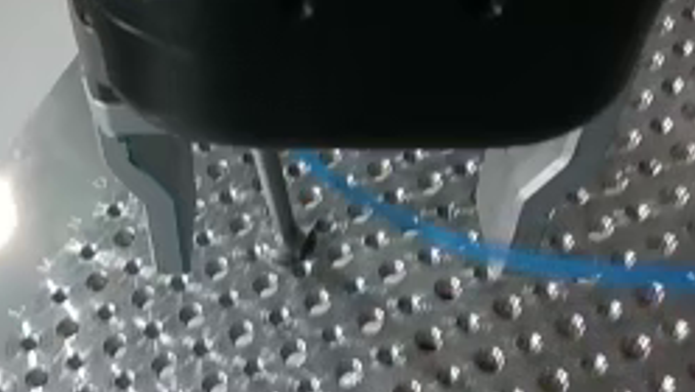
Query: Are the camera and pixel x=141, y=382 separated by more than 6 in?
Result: yes
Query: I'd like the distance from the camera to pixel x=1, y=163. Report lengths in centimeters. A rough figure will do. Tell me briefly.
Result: Measured from the camera, pixel x=1, y=163 is 35 cm away.
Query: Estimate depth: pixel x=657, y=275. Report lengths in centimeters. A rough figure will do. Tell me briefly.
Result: The camera sees pixel x=657, y=275 at a depth of 29 cm.
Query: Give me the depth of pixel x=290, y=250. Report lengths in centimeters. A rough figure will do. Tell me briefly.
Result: The camera is separated from pixel x=290, y=250 by 31 cm.
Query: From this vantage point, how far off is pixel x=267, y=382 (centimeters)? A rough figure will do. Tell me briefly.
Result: The estimated depth of pixel x=267, y=382 from the camera is 28 cm.
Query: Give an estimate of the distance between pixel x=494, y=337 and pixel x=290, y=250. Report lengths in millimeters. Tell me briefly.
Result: Pixel x=290, y=250 lies at a distance from pixel x=494, y=337 of about 77 mm.
